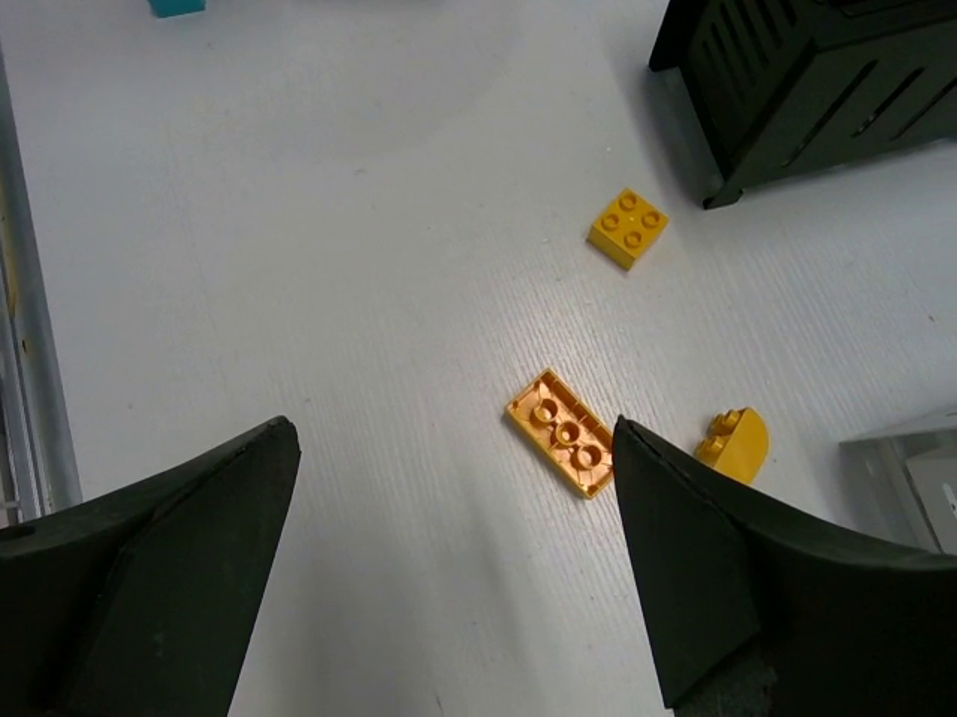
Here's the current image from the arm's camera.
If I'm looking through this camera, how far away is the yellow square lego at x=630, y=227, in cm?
32.6 centimetres

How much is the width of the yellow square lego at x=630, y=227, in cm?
3.3 centimetres

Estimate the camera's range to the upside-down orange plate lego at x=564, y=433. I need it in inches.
12.4 inches

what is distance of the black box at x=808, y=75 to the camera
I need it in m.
0.240 metres

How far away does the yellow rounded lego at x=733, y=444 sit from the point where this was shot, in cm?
28.7 centimetres

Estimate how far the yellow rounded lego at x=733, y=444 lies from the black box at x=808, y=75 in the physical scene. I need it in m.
0.166 metres

